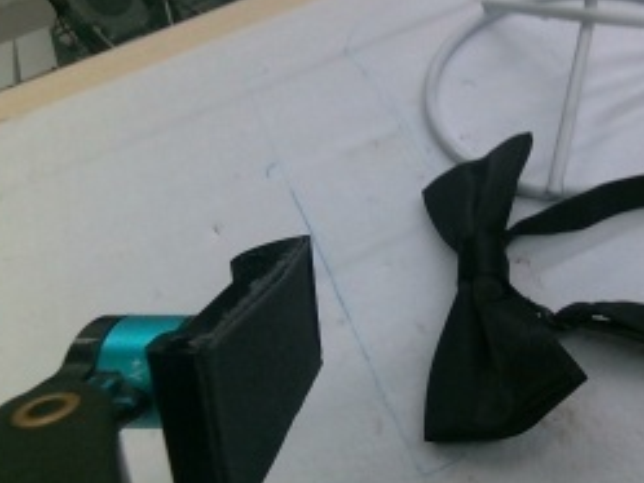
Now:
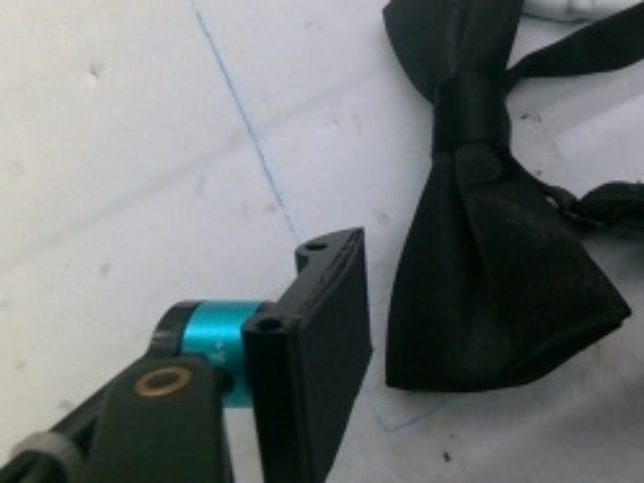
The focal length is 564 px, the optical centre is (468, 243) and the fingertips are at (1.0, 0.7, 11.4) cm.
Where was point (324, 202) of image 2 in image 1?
[380, 318]
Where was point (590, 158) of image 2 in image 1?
[563, 288]
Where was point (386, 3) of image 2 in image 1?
[424, 187]
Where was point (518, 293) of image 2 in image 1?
[514, 369]
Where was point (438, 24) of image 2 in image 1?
[460, 201]
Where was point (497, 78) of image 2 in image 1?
[500, 235]
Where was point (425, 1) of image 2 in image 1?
[451, 186]
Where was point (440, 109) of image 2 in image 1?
[463, 254]
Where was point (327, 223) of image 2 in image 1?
[381, 330]
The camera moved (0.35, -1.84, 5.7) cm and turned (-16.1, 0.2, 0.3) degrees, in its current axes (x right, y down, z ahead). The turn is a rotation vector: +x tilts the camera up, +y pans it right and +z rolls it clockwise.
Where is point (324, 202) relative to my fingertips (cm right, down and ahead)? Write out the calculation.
In image 1: (380, 318)
Lens distortion: small
Without the rotation = (380, 318) rotated by (16.1, -0.2, -0.3) degrees = (378, 159)
Disparity in x = 378 - 324 = 54 px
Pixels from centre = 378 - 468 = -90 px
Depth = (focal length · move right - pixels from centre · move ahead) / disparity = (564 · 0.35 - (-90) · 5.7) / 54 = (197.4 - (-513)) / 54 = 710.4 / 54 = 13.2 cm
Right of the camera = (x - centre x) · depth / focal length = (324 - 468) · 13.2 / 564 = -3.4 cm
Down from the camera = (y - centre y) · depth / focal length = (202 - 243) · 13.2 / 564 = -1.0 cm
From the fingertips = (right, down, depth) - fingertips = (-3.4, -1.0, 13.2) - (1.0, 0.7, 11.4) = (-4.4, -1.7, 1.8) cm
If I closed now, would that point be between the fingertips? no
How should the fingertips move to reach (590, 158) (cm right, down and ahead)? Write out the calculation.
In image 1: (563, 288)
Lens distortion: small
Without the rotation = (563, 288) rotated by (16.1, -0.2, -0.3) degrees = (562, 127)
Disparity in y = 127 - 158 = -31 px
Pixels from centre = 127 - 243 = -116 px
Depth = (focal length · move down - pixels from centre · move ahead) / disparity = (564 · (-1.84) - (-116) · 5.7) / (-31) = (-1037.76 - (-661.2)) / (-31) = -376.56 / (-31) = 12.1 cm
Right of the camera = (x - centre x) · depth / focal length = (590 - 468) · 12.1 / 564 = 2.6 cm
Down from the camera = (y - centre y) · depth / focal length = (158 - 243) · 12.1 / 564 = -1.8 cm
From the fingertips = (right, down, depth) - fingertips = (2.6, -1.8, 12.1) - (1.0, 0.7, 11.4) = (1.6, -2.5, 0.7) cm
If I closed now, would that point be between the fingertips? no
